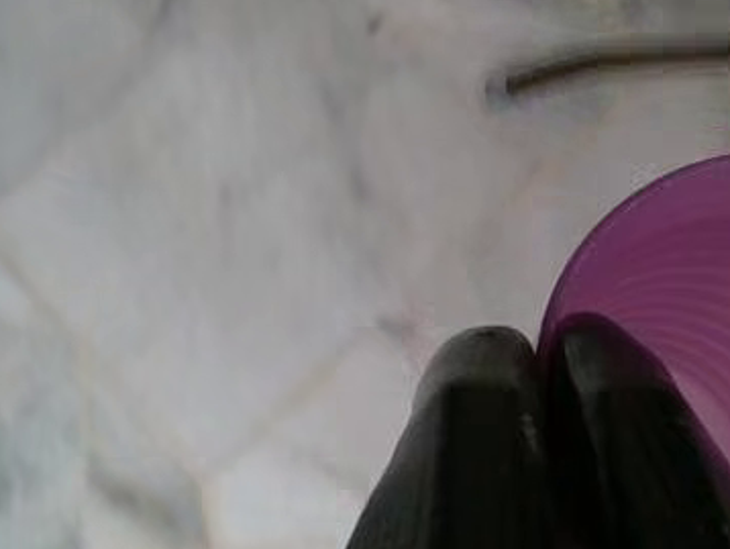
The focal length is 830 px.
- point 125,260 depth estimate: 74.3 centimetres
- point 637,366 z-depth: 7.4 centimetres
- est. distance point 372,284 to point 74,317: 25.5 centimetres
